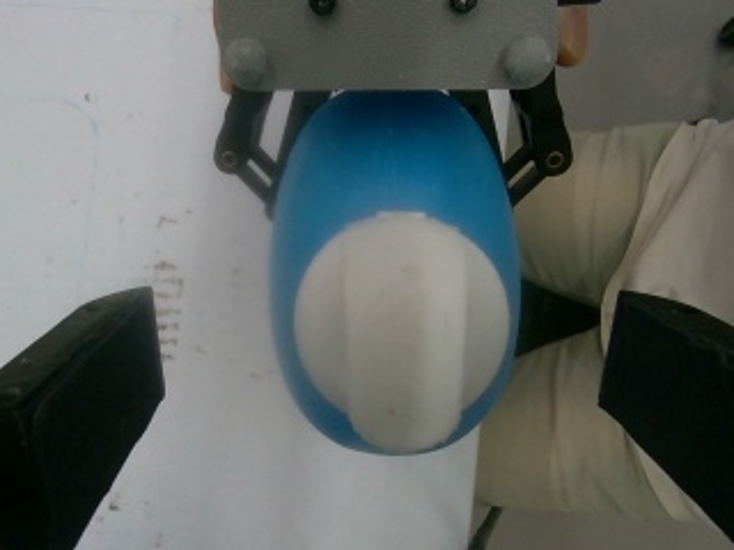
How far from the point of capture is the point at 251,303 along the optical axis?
1.173 feet

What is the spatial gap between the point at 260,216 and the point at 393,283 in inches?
11.79

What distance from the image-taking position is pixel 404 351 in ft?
0.243

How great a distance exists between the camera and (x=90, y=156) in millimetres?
358

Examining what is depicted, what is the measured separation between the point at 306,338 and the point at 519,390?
0.477m

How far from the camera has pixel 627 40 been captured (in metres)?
1.077

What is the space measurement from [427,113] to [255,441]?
0.310 meters

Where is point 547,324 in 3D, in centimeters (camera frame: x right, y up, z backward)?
(20.6, -5.7, -58.9)

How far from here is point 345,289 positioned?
0.076m

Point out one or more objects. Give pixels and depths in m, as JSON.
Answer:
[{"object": "white cap", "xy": [402, 331], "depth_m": 0.074}]

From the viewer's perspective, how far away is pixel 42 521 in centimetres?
6.1

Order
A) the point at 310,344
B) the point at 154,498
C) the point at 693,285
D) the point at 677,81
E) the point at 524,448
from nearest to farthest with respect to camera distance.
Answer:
the point at 310,344
the point at 154,498
the point at 693,285
the point at 524,448
the point at 677,81

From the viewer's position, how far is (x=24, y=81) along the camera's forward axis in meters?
0.358

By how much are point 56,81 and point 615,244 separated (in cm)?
50.0

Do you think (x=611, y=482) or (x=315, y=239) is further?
(x=611, y=482)

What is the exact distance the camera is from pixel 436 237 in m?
0.077

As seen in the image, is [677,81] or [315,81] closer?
[315,81]

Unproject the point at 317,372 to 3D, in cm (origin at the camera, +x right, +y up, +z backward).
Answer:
(-0.8, -1.6, -8.2)
